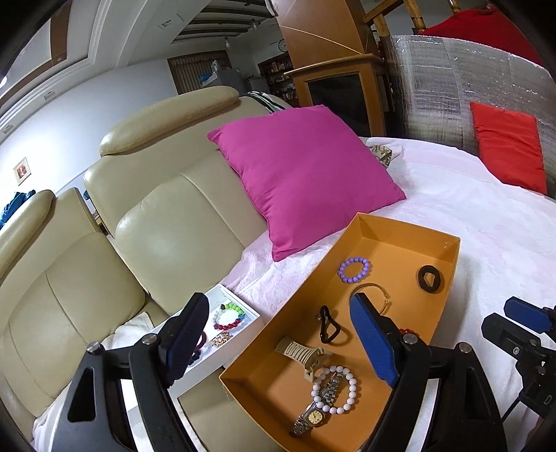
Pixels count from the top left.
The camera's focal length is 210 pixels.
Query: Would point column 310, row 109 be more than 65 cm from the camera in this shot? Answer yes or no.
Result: No
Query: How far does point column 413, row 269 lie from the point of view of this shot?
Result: 30.1 cm
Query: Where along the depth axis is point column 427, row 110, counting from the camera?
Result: 70.4 cm
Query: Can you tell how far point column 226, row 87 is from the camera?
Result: 61.3 cm
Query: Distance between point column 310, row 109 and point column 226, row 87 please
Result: 35.4 cm
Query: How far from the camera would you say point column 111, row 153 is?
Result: 42.5 cm
